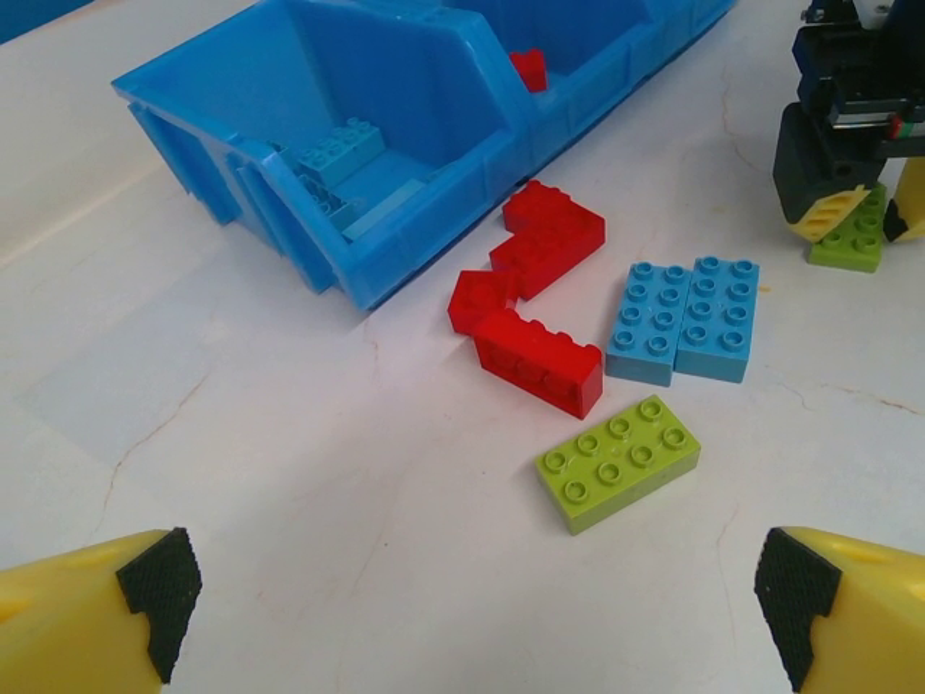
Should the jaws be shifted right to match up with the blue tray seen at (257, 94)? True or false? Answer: False
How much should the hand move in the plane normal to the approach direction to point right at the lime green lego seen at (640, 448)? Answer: 7.2 centimeters right, 7.1 centimeters down
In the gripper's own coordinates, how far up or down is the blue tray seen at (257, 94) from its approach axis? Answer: 5.8 centimeters up
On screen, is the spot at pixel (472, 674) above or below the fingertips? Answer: Below
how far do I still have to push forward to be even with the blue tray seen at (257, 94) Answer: 41.4 centimeters
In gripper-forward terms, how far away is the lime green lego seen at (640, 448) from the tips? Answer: 12.8 centimeters
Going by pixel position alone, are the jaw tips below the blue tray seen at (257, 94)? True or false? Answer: True
